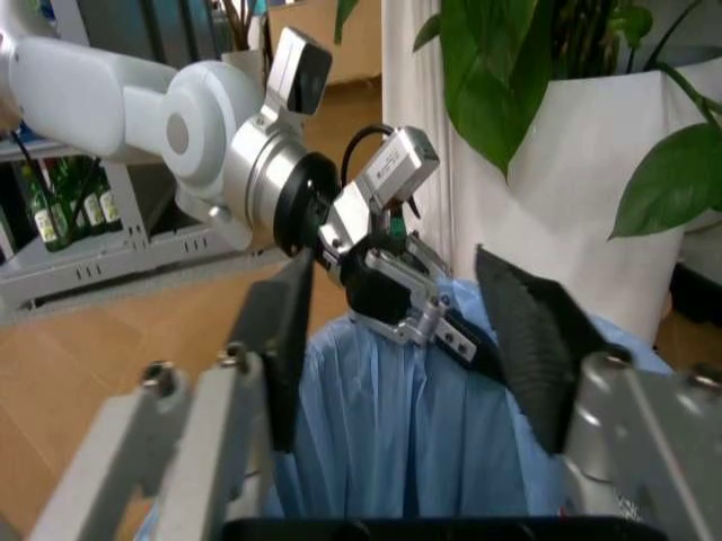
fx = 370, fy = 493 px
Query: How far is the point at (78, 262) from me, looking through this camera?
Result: 1.179 metres
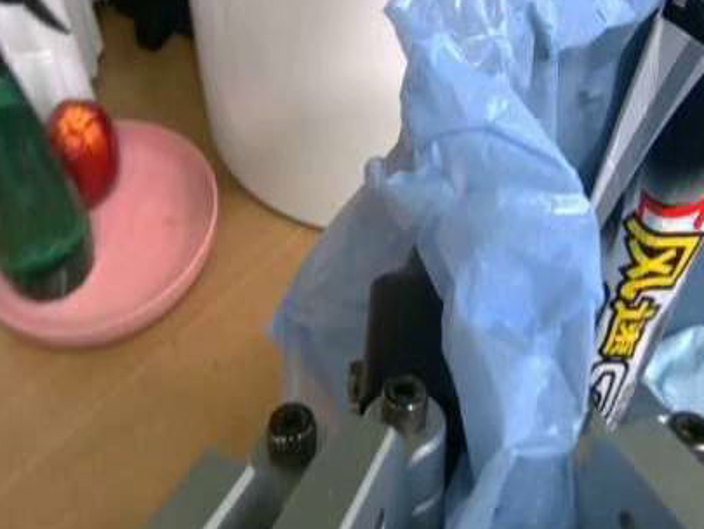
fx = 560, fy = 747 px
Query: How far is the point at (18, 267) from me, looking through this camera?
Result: 0.483 metres
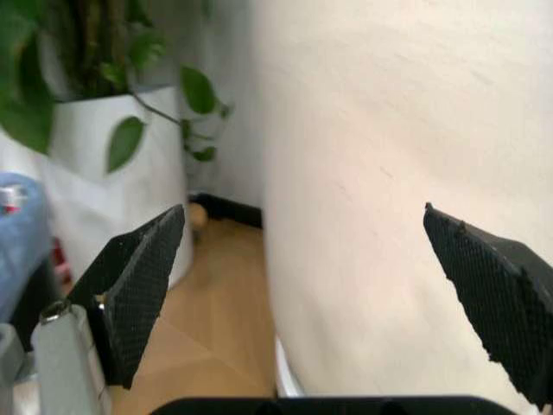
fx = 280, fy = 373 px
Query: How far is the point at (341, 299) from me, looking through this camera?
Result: 0.271 metres
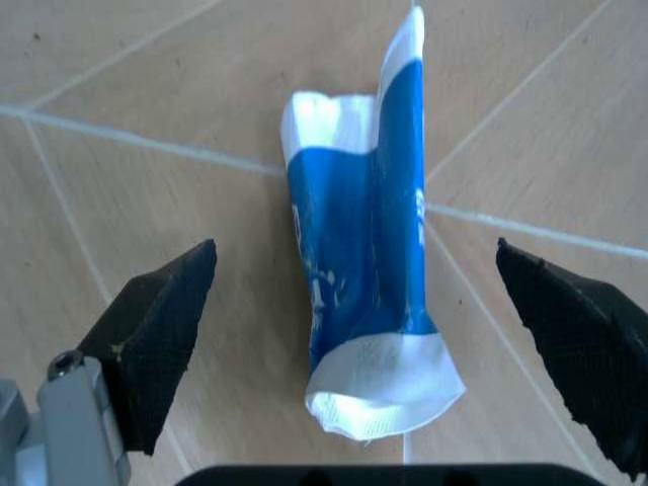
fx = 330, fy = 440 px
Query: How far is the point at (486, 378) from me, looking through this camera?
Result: 0.168 metres
